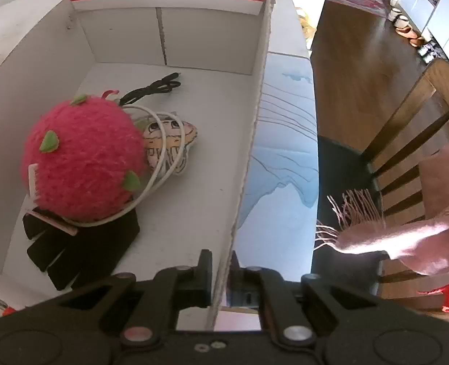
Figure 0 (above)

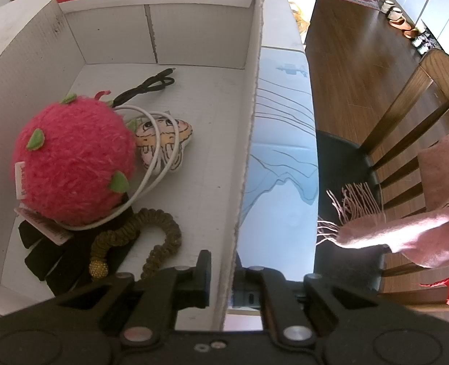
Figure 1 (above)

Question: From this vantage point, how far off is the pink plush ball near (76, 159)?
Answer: 14.8 cm

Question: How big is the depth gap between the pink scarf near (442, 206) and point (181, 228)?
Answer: 13.1 cm

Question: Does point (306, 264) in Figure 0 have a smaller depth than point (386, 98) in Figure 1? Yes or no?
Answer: Yes

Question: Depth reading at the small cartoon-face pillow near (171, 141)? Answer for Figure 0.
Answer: 21.3 cm

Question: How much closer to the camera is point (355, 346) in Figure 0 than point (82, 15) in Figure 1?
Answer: 17.2 cm

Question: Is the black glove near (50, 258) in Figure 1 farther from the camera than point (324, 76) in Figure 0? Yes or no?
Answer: No

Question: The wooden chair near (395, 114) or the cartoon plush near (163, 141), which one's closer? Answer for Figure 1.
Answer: The cartoon plush

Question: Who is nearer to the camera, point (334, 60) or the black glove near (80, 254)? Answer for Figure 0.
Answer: The black glove near (80, 254)

